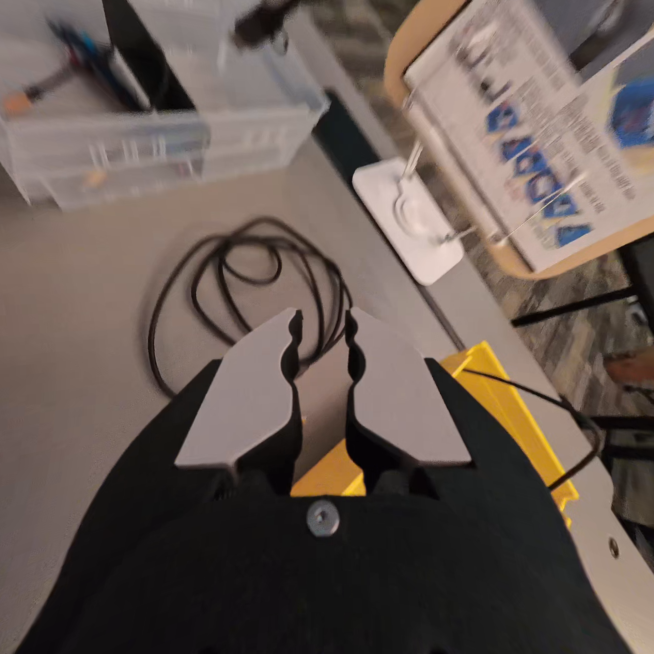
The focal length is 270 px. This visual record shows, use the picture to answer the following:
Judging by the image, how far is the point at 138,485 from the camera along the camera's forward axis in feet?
0.193

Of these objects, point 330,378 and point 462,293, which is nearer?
point 330,378

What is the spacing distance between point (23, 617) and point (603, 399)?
122.54 inches

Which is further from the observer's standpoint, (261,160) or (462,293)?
(462,293)

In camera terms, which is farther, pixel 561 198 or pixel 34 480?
pixel 561 198

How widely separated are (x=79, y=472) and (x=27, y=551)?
0.050 m

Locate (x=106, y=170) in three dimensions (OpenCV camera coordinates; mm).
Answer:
(-188, -134, 234)

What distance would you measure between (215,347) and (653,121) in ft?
1.523

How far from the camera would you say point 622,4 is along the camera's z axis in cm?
23.7

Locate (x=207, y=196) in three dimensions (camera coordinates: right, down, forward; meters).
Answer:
(-0.141, -0.153, 0.322)

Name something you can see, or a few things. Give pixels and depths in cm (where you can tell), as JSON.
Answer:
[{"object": "white stand", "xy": [407, 219], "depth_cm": 46.9}, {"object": "coiled black usb cable", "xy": [248, 279]}, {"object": "yellow bin", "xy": [495, 407]}]

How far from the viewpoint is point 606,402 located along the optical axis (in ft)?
7.126

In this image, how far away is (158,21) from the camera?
322 millimetres

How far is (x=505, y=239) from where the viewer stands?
33.1 centimetres

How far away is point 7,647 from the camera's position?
0.173 m

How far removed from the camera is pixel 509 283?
2024mm

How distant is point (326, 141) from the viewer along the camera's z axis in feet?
1.466

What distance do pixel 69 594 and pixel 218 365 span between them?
0.057 metres
